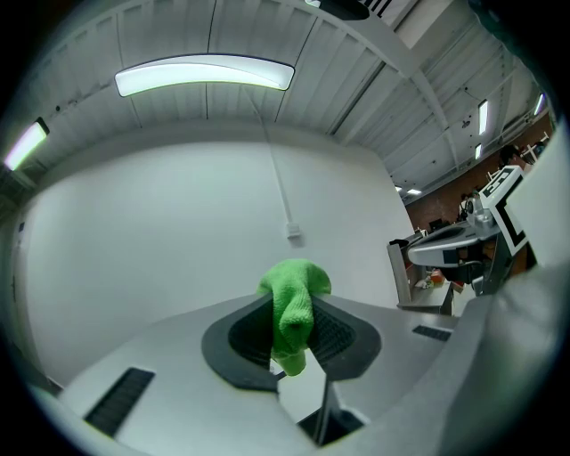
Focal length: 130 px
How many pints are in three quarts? There are six pints in three quarts.
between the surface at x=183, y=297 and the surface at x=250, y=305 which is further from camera the surface at x=183, y=297
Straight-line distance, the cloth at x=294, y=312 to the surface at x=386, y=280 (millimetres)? 1368 mm
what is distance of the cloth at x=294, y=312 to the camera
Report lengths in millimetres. 87 mm
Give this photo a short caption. Gripper holding a green cloth
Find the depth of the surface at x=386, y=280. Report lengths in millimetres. 1010 mm
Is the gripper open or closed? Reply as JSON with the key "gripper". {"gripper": "closed"}
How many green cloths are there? There is one green cloth.
